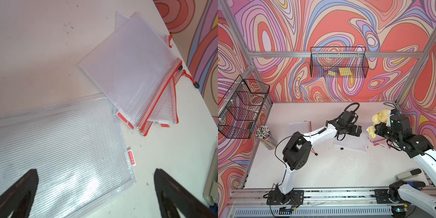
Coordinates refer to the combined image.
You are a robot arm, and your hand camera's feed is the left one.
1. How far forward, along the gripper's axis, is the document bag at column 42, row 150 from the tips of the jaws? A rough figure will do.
8 cm in the pointing direction.
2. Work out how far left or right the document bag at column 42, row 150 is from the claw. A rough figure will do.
From here, 8 cm left.
